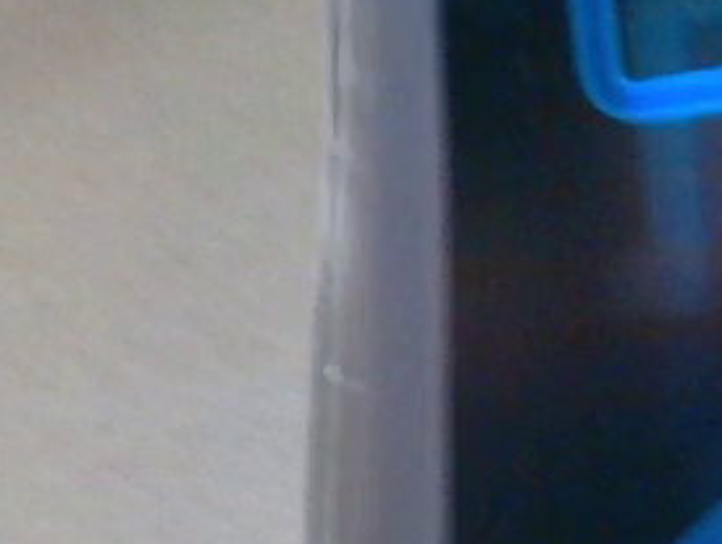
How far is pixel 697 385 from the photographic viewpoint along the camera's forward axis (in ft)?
1.692

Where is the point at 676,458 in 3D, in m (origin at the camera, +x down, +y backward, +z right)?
(0.097, -0.531, 0.163)

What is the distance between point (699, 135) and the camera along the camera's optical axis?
48.1 centimetres

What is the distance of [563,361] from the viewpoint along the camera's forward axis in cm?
53.2

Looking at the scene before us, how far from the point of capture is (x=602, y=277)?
513 millimetres

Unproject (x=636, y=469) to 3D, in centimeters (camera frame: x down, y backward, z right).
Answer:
(10.4, -53.8, 14.5)

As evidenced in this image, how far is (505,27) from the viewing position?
0.491m

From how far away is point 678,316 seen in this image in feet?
1.669

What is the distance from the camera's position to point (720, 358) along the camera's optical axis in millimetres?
509

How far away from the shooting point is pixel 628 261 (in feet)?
1.664

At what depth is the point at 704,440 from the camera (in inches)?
20.61

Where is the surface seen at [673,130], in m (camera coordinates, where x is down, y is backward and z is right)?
(-0.064, -0.484, 0.143)
